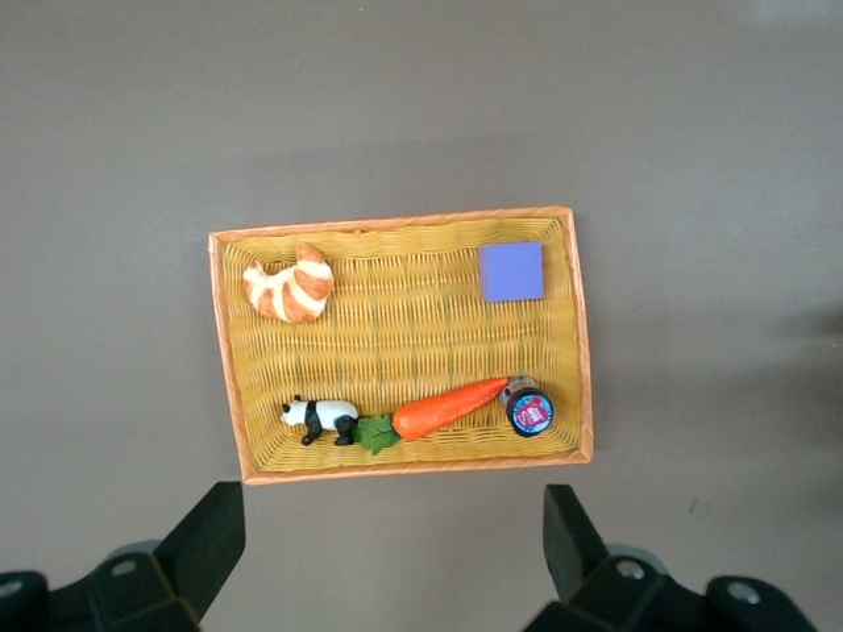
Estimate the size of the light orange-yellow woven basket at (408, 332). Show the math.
Actual size ≈ 39.7 cm
Edges: (223, 359), (586, 332)
Size in the image = √((586 − 223)² + (359 − 332)²) = 364 px
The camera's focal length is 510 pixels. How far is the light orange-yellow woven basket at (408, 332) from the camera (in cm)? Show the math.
Depth = focal length × actual size / size in the image = 510 × 39.7 / 364 = 55.6 cm
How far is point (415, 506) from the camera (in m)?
0.640
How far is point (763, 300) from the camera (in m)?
0.615
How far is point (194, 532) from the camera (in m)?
0.122
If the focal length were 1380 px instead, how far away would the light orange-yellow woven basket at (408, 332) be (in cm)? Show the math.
Depth = focal length × actual size / size in the image = 1380 × 39.7 / 364 = 150.5 cm
